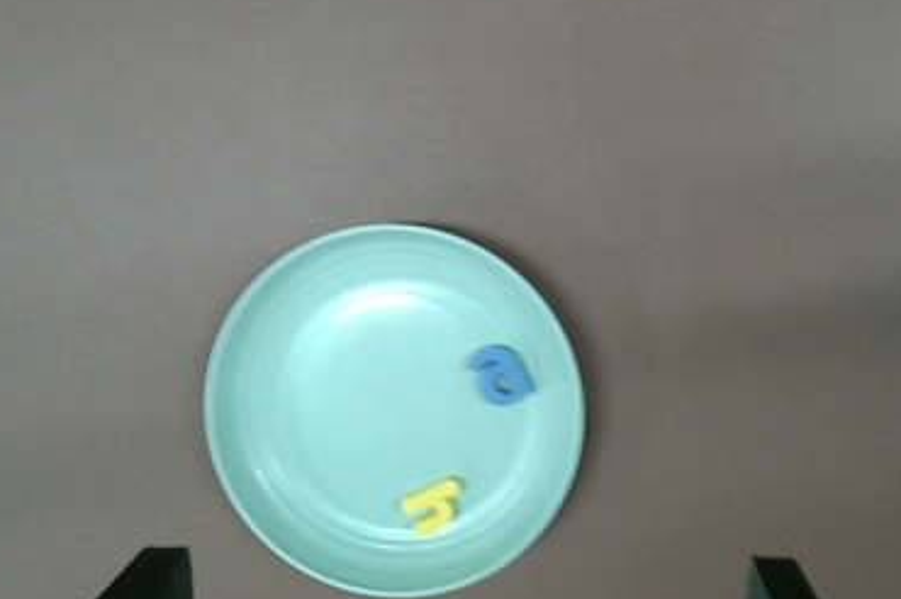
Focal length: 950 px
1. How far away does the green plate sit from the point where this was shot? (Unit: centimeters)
51.8
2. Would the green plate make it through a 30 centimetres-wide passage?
Yep
